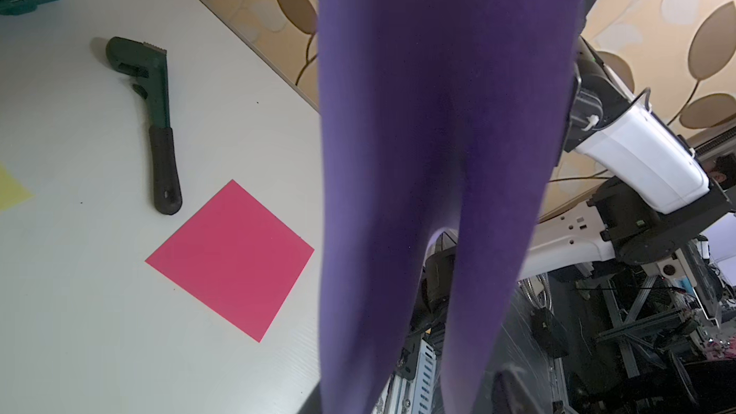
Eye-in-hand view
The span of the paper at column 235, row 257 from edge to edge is 144 mm.
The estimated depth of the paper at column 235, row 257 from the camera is 430 mm.
